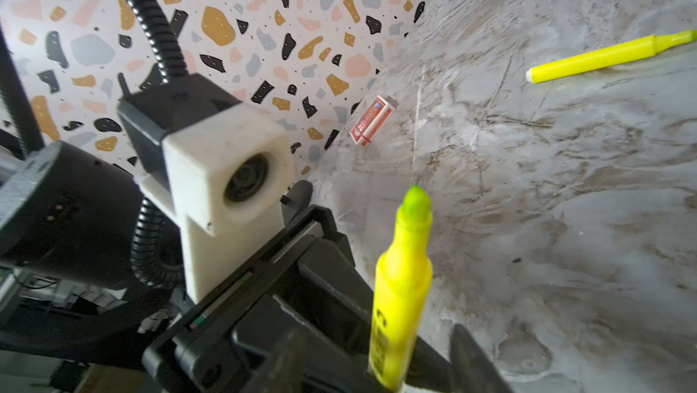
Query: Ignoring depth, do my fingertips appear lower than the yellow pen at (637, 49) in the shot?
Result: Yes.
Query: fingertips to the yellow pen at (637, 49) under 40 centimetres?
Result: Yes.
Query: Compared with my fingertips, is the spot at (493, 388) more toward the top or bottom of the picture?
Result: Bottom.
